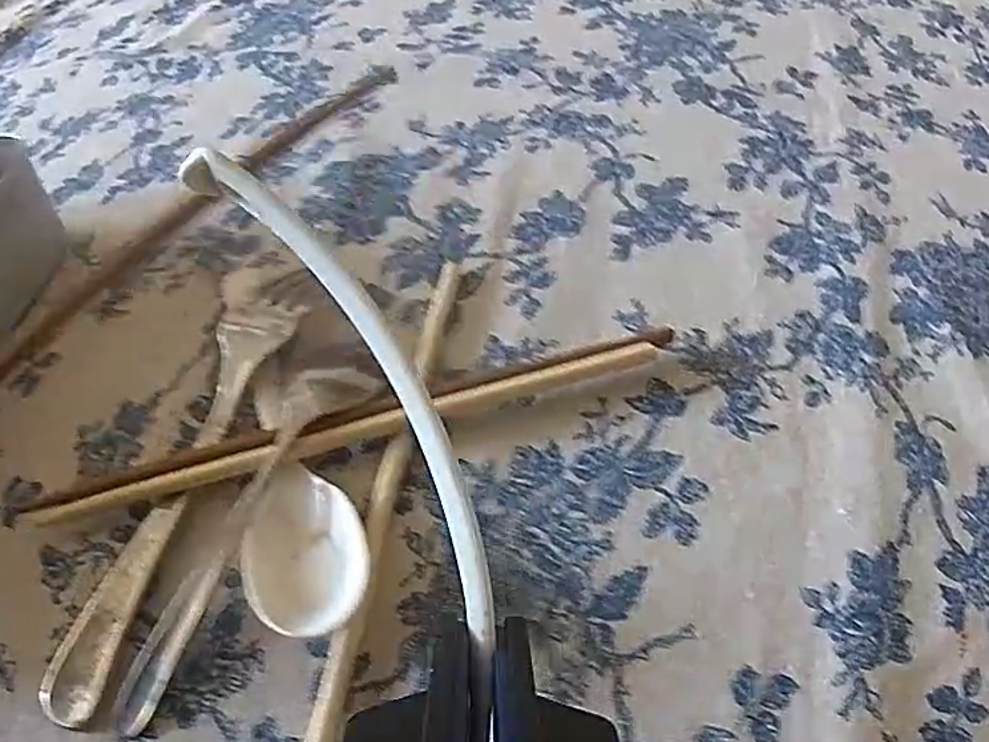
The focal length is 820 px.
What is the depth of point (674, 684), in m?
0.189
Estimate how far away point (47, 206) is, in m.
0.298
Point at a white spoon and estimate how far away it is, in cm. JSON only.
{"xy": [302, 549], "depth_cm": 21.6}
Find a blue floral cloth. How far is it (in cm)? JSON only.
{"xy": [967, 555], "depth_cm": 20.0}
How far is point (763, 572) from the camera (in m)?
0.205
